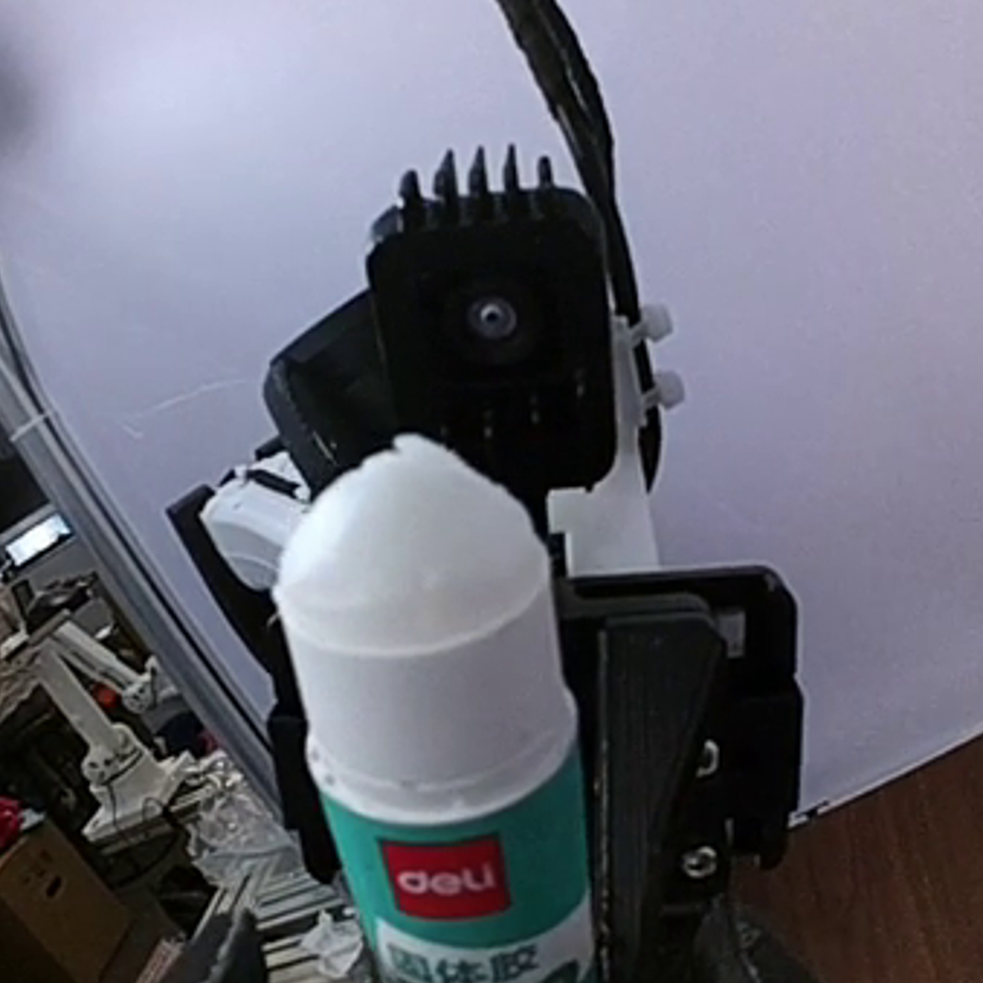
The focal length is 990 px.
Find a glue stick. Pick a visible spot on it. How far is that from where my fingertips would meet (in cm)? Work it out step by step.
Where the fingertips would meet: at (481, 960), depth ≈ 9.2 cm
Glue stick: at (416, 607), depth ≈ 6.9 cm
Ahead = object depth - fingertip depth = 6.9 - 9.2 = -2.3 cm
Right of the fingertips ≈ -0.5 cm
Down from the fingertips ≈ -4.2 cm
Distance = √(ahead² + right² + down²) = √((-2.3)² + (-0.5)² + (-4.2)²) = 4.8 cm
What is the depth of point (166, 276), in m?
0.663
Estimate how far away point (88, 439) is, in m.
0.704
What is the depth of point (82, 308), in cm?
67.8
